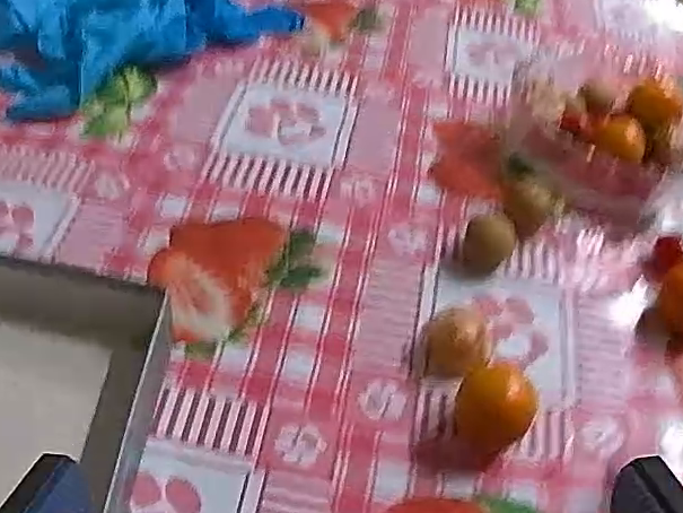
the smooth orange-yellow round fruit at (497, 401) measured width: 1.4 inches
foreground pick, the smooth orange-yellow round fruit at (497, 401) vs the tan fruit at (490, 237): the smooth orange-yellow round fruit
